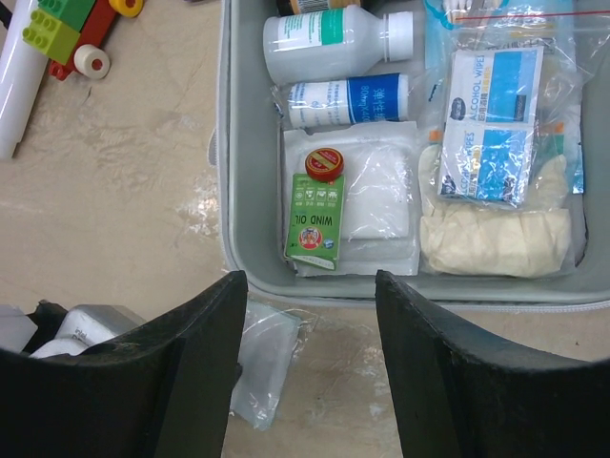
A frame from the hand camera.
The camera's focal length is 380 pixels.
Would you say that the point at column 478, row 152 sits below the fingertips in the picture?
No.
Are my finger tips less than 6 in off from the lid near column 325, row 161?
Yes.
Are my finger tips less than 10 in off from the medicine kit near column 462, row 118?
Yes.
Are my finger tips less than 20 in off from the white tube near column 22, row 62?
Yes.
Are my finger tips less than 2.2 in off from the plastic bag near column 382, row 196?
No.
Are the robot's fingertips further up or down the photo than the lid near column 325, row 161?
Down.
